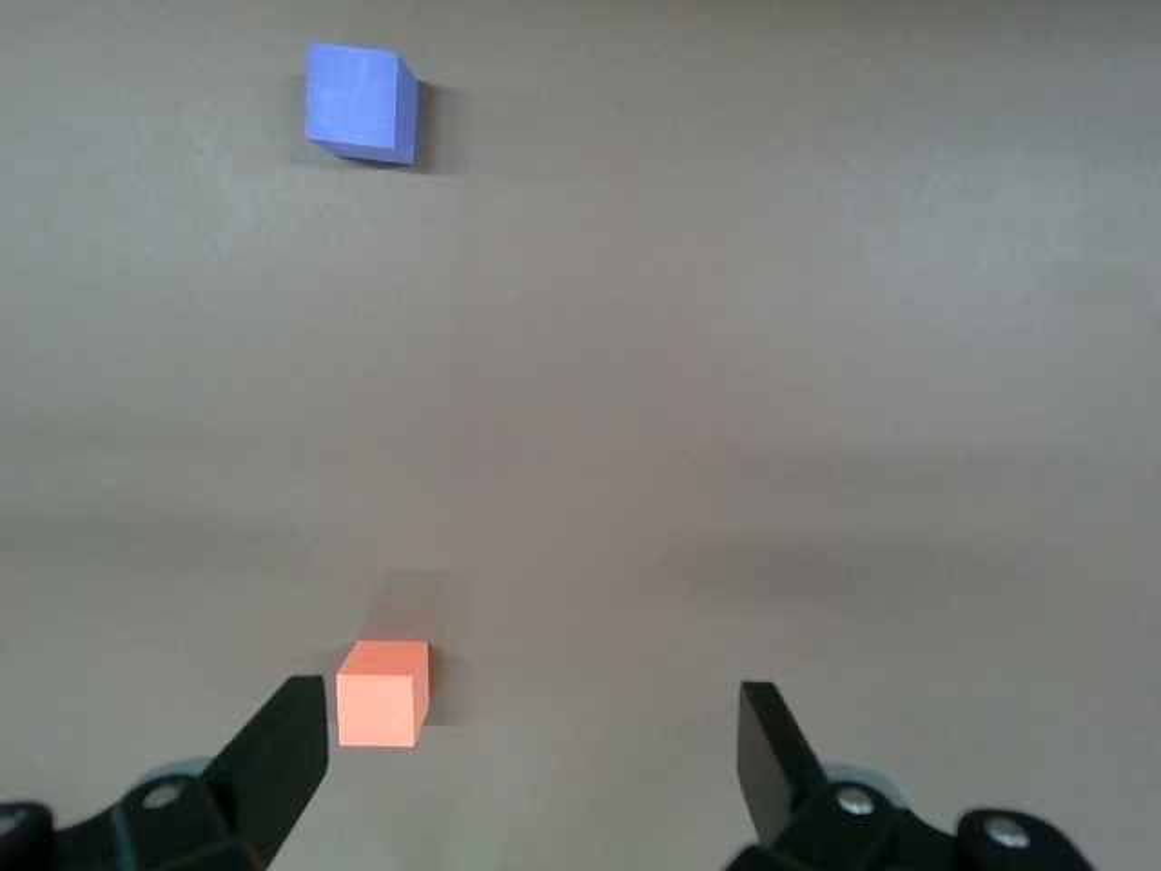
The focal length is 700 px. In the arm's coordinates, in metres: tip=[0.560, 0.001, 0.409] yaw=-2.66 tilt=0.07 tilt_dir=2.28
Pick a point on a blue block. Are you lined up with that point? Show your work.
Blue block: at (360, 89)
Going straight down, the gripper lands at: (559, 421)
Offset right in the image ≈ -0.127 m
Offset up in the image ≈ 0.234 m
Image right, in the arm's axes = (cos(yaw), sin(yaw)) = (cos(-2.66), sin(-2.66)) = (-0.886, -0.463)
Image up, in the arm's axes = (-sin(yaw), cos(yaw)) = (0.463, -0.886)
Move = offset right · image right + offset up · image up = -0.127 · (-0.886, -0.463) + 0.234 · (0.463, -0.886) = (0.221, -0.149) m
New position = tip + move = (0.560, 0.001) + (0.221, -0.149) = (0.781, -0.148) m
Length of the move = √(0.221² + (-0.149)²) = 0.267 m
Lined up (within 0.02 m)? 0.267 ≥ 0.02, so no
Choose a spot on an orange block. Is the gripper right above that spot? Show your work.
Orange block: at (381, 685)
Going straight down, the gripper lands at: (559, 421)
Offset right in the image ≈ -0.142 m
Offset up in the image ≈ -0.200 m
Image right, in the arm's axes = (cos(yaw), sin(yaw)) = (cos(-2.66), sin(-2.66)) = (-0.886, -0.463)
Image up, in the arm's axes = (-sin(yaw), cos(yaw)) = (0.463, -0.886)
Move = offset right · image right + offset up · image up = -0.142 · (-0.886, -0.463) + (-0.200) · (0.463, -0.886) = (0.033, 0.243) m
New position = tip + move = (0.560, 0.001) + (0.033, 0.243) = (0.593, 0.244) m
Length of the move = √(0.033² + 0.243²) = 0.245 m
Lined up (within 0.02 m)? 0.245 ≥ 0.02, so no
